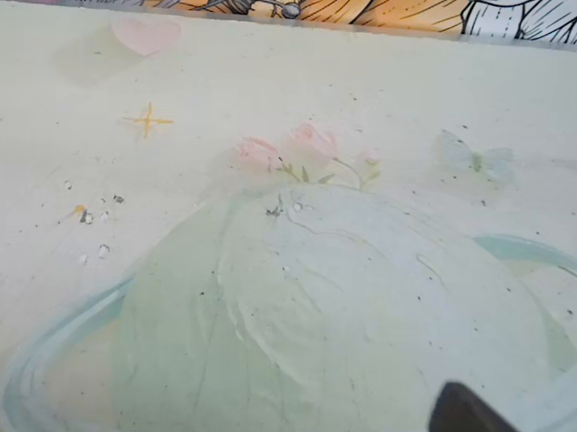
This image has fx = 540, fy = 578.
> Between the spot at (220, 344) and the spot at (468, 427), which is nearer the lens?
It looks like the spot at (468, 427) is nearer.
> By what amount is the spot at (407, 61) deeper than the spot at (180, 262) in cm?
My estimate is 14.7 centimeters.
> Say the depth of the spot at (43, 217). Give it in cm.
26.1 centimeters from the camera.
